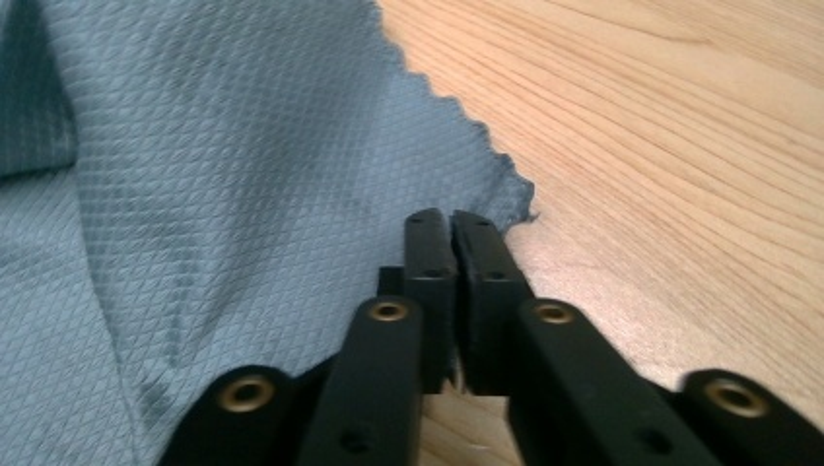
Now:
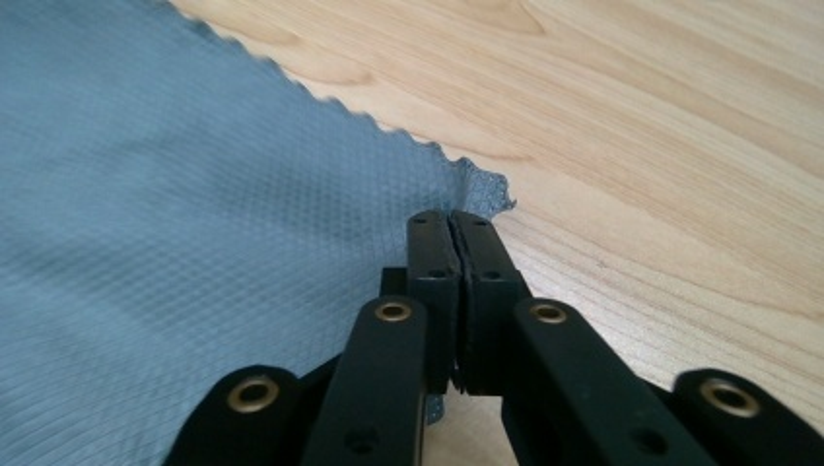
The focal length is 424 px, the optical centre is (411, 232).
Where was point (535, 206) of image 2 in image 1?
[714, 85]
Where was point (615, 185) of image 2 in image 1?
[804, 70]
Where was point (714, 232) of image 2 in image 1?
out of view
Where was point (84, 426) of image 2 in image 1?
[301, 226]
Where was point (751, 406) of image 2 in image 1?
on the gripper
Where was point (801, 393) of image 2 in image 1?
out of view
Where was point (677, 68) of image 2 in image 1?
out of view
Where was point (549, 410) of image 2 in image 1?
on the gripper
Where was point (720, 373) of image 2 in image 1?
on the gripper
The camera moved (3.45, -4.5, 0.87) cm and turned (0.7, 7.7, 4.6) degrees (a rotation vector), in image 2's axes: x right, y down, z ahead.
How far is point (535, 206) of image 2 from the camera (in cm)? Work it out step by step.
Same point in image 1: (714, 85)
Lens distortion: small
Corrected for the turn = (714, 85) rotated by (-0.7, -7.7, -4.6) degrees = (623, 82)
Disparity in y = 82 - 206 = -124 px
Pixels from centre = 82 - 232 = -150 px
Depth = (focal length * move down - pixels from centre * move ahead) / disparity = (424 * (-4.5) - (-150) * 0.87) / (-124) = (-1908 - (-130.5)) / (-124) = -1777.5 / (-124) = 14.3 cm
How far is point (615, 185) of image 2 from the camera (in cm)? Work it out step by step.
Same point in image 1: (804, 70)
Lens distortion: small
Corrected for the turn = (804, 70) rotated by (-0.7, -7.7, -4.6) degrees = (696, 66)
Disparity in y = 66 - 185 = -119 px
Pixels from centre = 66 - 232 = -166 px
Depth = (focal length * move down - pixels from centre * move ahead) / disparity = (424 * (-4.5) - (-166) * 0.87) / (-119) = (-1908 - (-144.42)) / (-119) = -1763.58 / (-119) = 14.8 cm
